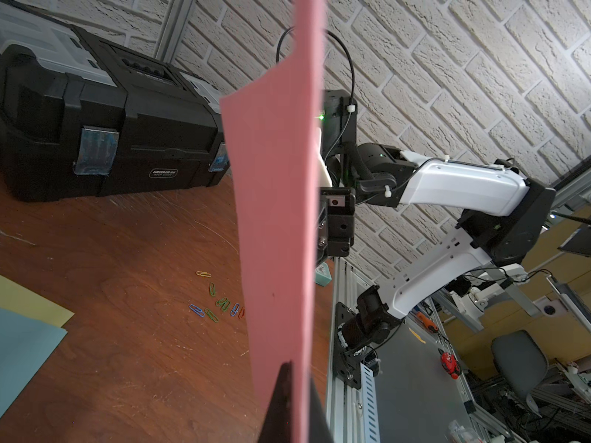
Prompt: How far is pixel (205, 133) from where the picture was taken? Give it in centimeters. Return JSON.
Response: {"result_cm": 49.5}

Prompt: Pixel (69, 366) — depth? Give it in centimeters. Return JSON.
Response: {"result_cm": 26.9}

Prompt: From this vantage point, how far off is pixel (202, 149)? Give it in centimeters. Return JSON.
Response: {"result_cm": 51.7}

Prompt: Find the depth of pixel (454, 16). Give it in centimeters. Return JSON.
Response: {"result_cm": 54.0}

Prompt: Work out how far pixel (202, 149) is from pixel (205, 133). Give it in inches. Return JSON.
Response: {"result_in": 1.4}

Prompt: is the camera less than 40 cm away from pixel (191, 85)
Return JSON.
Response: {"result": false}

